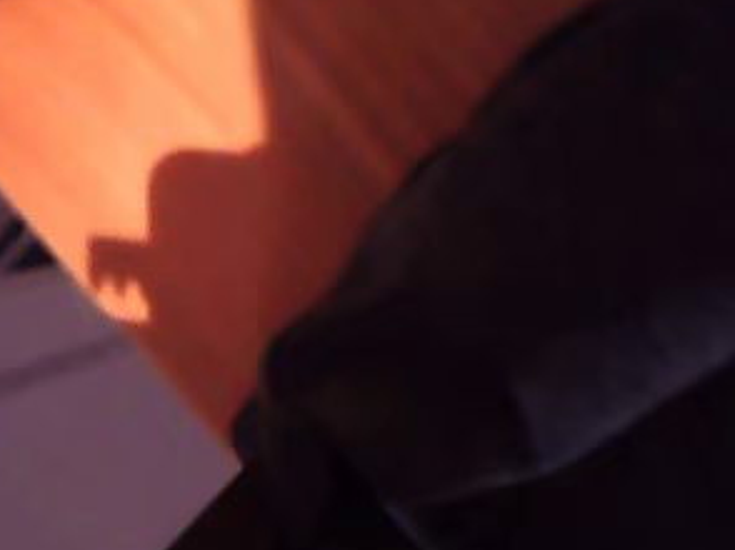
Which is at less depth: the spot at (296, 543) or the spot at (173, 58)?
the spot at (296, 543)
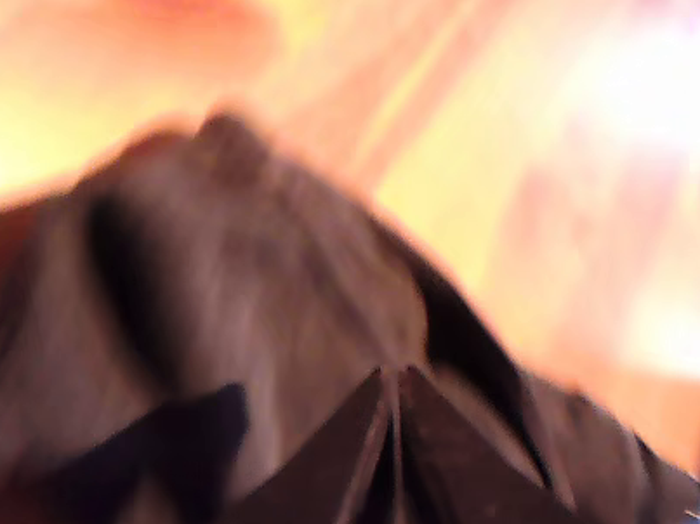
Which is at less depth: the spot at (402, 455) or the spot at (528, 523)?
the spot at (528, 523)
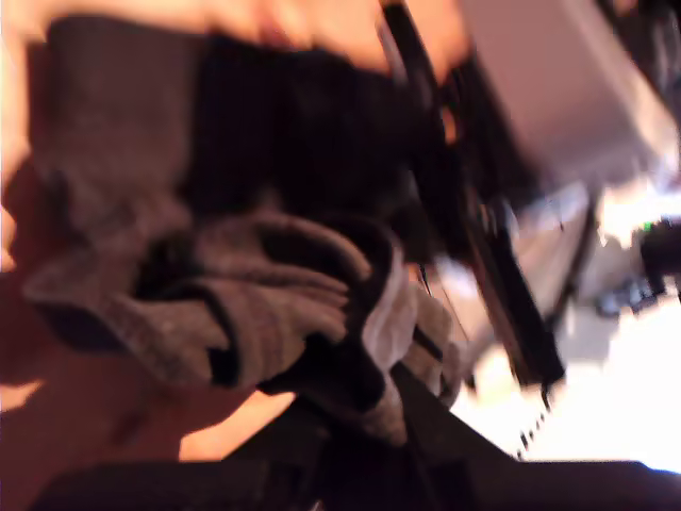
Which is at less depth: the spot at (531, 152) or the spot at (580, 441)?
the spot at (531, 152)
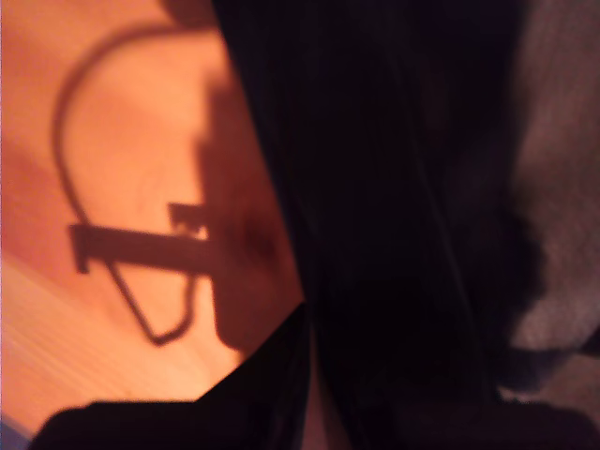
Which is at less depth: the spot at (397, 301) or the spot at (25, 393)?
the spot at (397, 301)
